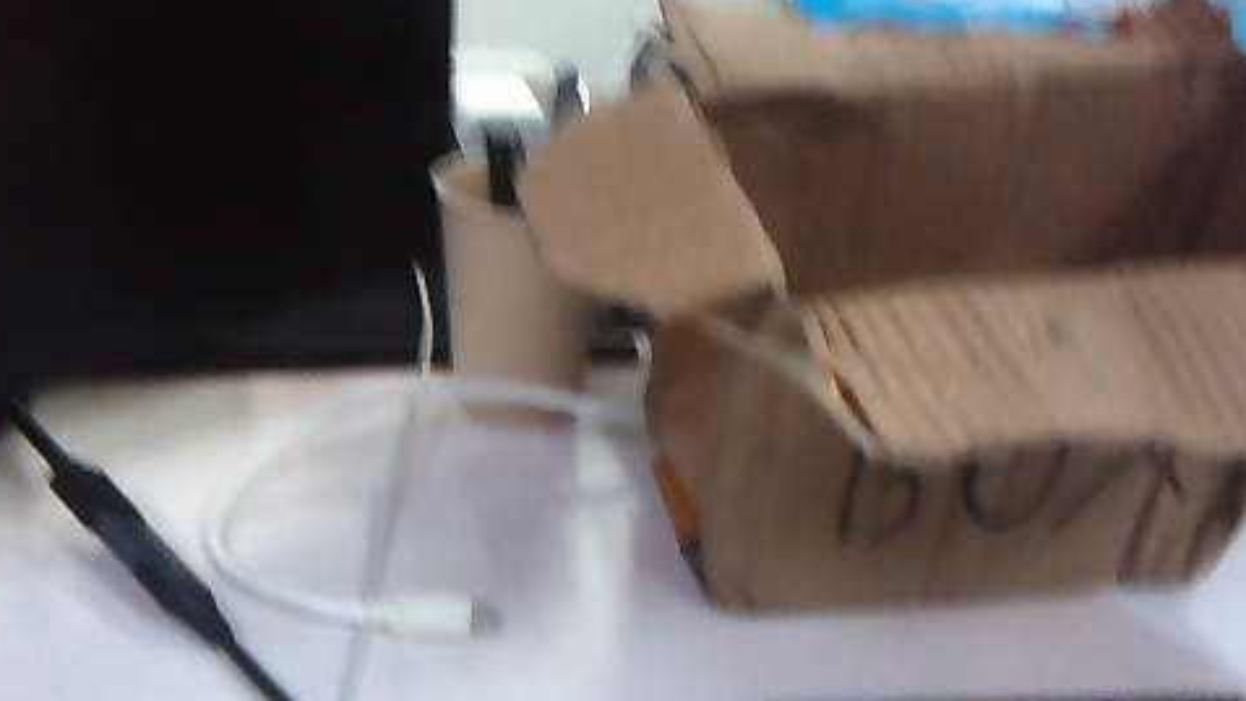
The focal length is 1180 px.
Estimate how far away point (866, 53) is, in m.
0.395
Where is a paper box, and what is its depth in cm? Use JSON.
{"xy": [991, 293], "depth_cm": 29.5}
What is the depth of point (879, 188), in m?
0.397
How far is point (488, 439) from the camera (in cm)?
47.0
